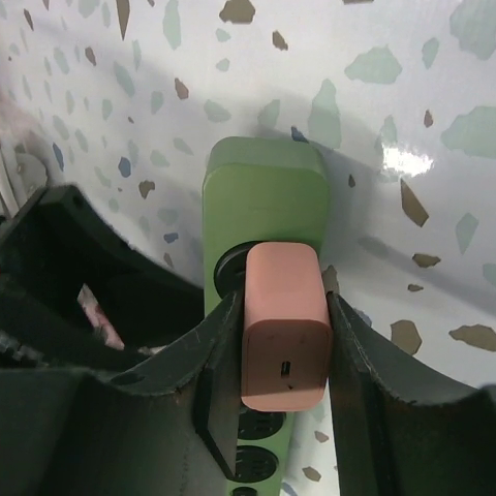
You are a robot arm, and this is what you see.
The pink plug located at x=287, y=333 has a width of 1 inch.
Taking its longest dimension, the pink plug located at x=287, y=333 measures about 2 inches.
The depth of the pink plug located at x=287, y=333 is 5 inches.
